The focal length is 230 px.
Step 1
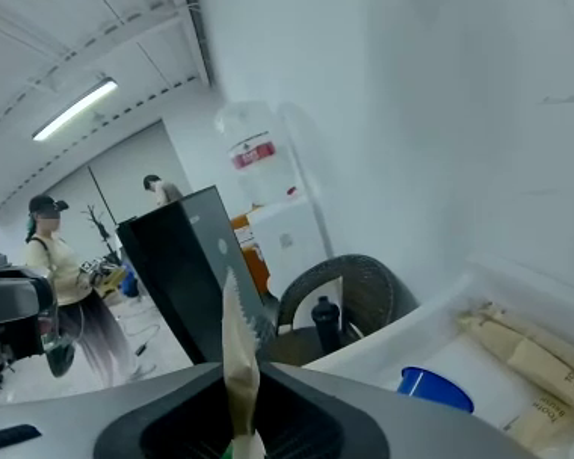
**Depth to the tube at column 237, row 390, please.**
7.6 cm

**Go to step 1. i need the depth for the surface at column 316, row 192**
99.0 cm

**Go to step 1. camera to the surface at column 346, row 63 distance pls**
44.1 cm

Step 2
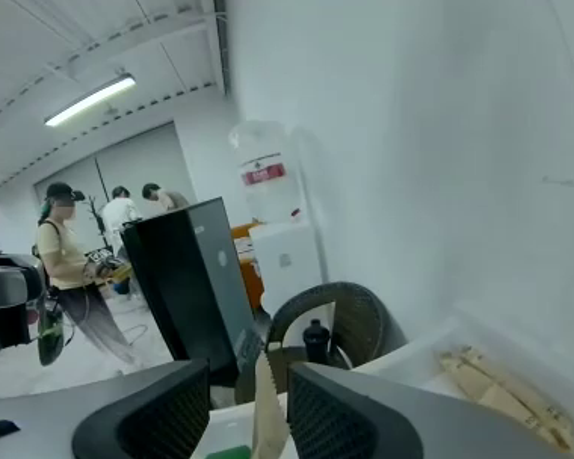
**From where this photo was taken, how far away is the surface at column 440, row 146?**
33.5 cm

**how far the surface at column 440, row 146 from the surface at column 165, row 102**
404.2 cm

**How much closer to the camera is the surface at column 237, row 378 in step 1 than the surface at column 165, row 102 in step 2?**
306.2 cm

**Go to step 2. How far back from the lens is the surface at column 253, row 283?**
183.5 cm

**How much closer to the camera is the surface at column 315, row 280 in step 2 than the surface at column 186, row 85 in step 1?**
203.7 cm

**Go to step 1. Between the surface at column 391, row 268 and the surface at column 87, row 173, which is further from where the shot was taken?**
the surface at column 87, row 173

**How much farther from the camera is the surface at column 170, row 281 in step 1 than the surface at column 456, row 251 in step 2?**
51.1 cm

